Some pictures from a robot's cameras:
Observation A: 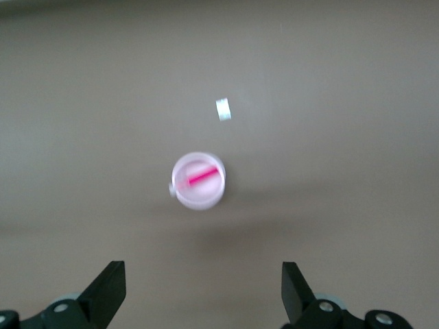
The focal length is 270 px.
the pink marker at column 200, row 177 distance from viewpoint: 0.524 meters
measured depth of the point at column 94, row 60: 0.528 meters
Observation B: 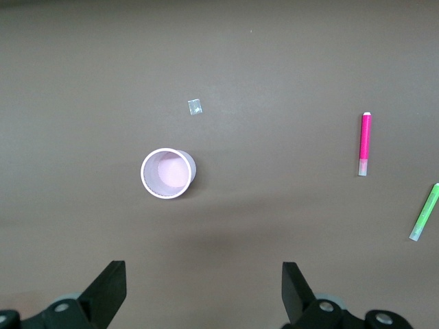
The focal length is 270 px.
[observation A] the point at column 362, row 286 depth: 0.549 meters
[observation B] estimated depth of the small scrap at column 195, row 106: 0.543 meters
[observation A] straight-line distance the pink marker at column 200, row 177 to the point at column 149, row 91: 0.201 meters
